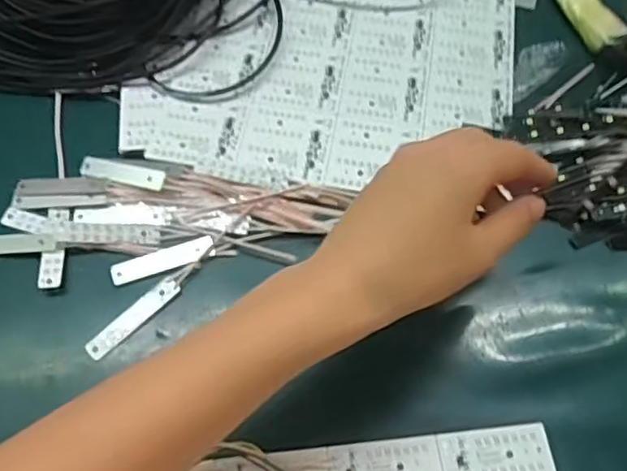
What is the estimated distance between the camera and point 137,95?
0.41 meters

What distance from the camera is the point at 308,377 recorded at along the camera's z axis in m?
0.40

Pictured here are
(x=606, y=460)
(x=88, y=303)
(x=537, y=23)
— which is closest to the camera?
(x=606, y=460)

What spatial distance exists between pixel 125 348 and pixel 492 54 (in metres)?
0.31

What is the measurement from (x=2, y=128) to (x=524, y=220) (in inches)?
12.97

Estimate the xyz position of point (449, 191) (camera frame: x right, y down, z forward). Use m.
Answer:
(0.056, -0.018, 0.257)

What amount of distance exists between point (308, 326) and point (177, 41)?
263 mm

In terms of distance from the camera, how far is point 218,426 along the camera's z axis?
0.25 m

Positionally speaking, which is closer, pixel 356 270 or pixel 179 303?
pixel 356 270

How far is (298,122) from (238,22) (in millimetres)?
100

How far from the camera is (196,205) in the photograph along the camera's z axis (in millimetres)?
382

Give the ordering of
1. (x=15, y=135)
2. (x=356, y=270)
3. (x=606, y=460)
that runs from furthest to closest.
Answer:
(x=15, y=135), (x=606, y=460), (x=356, y=270)

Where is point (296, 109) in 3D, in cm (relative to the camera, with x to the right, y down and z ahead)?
(-1.1, -8.4, 41.3)

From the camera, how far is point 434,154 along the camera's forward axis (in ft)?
0.89

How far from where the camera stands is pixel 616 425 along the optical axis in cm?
32.1

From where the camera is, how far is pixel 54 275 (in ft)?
1.17

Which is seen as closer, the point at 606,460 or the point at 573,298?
the point at 606,460

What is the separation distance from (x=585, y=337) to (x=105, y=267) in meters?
0.28

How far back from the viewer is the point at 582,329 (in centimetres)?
35.2

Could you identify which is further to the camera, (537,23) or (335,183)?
(537,23)

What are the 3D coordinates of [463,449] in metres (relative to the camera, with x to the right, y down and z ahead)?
(0.077, 0.110, 0.321)

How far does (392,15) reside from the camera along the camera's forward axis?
458 millimetres

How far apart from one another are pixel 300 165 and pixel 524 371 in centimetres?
17.8
